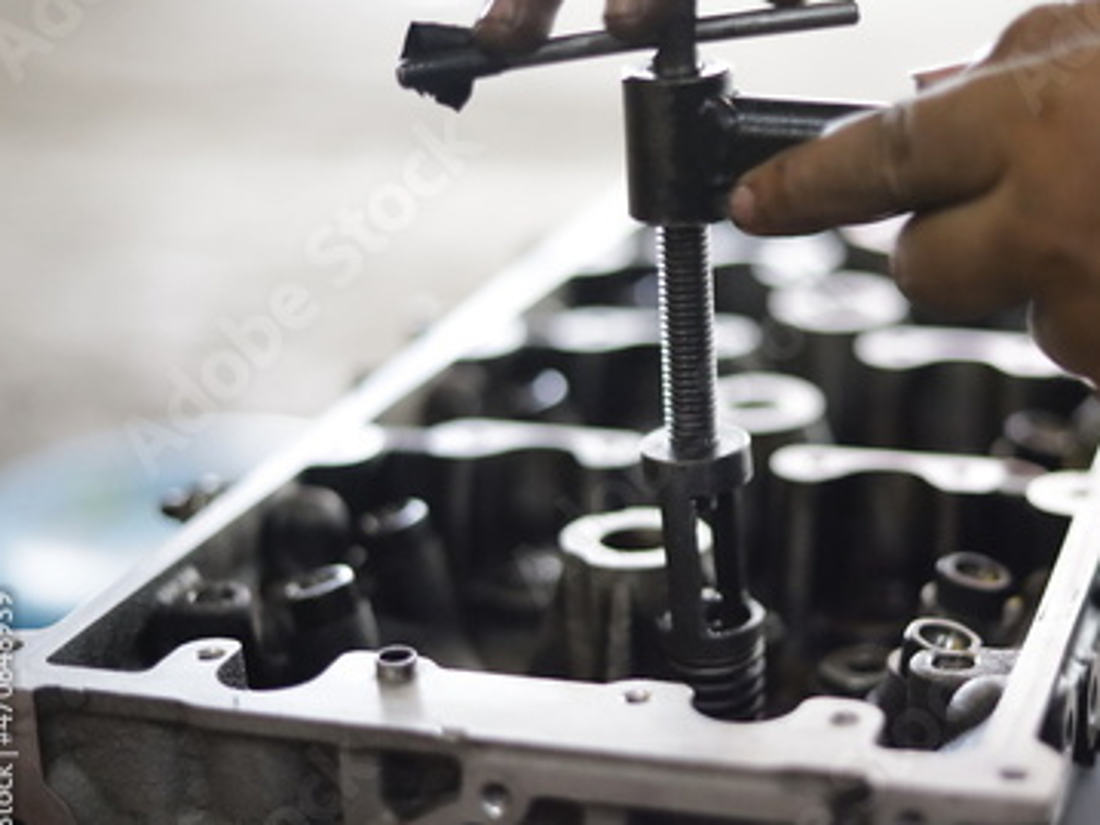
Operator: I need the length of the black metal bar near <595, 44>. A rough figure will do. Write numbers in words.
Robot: eleven centimetres
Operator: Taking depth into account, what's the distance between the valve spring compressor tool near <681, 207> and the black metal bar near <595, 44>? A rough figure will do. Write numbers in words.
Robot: five centimetres
